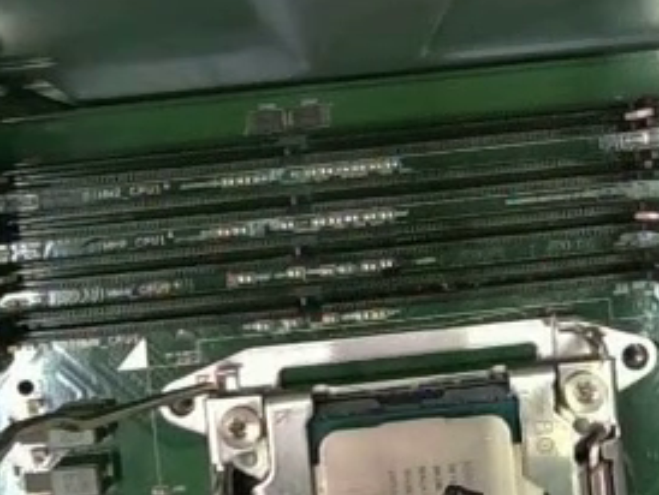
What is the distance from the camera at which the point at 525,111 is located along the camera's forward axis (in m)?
0.195

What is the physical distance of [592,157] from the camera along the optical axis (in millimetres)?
194

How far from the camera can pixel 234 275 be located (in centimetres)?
19.9

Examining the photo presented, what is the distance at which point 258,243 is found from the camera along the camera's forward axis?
0.651ft

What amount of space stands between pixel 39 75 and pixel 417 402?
0.320ft

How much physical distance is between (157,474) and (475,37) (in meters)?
0.111

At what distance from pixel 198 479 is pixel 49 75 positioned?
88 mm

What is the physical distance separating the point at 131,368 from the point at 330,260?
1.87 inches

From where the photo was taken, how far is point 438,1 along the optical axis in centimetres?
12.8

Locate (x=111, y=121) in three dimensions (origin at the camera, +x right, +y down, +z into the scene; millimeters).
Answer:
(-45, -26, 198)

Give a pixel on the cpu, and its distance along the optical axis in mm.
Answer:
(402, 462), 194 mm

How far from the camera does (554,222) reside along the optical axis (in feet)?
0.642

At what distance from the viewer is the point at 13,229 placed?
19.8 cm

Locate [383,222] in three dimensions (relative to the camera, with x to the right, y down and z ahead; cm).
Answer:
(1.1, -0.5, 19.7)

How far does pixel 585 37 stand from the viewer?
178 mm
